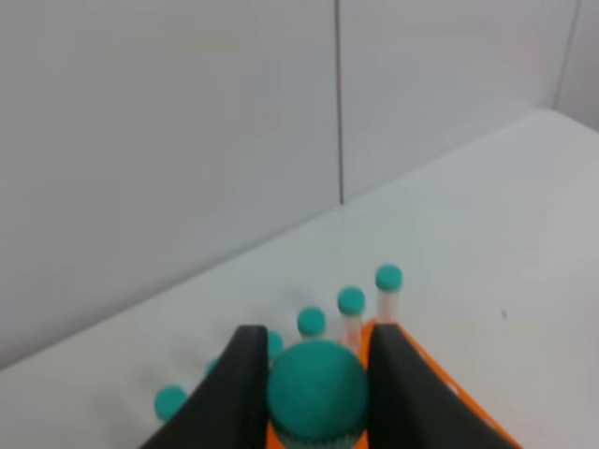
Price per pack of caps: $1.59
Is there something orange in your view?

Yes, there is.

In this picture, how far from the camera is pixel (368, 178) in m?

0.706 m.

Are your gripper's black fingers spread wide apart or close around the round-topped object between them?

They are close around the round-topped object.

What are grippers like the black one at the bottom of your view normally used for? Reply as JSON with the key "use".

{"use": "grasping and holding objects"}

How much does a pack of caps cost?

A pack of caps costs $1.59.

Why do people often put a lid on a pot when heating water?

A lid keeps heat in, so the water boils faster.

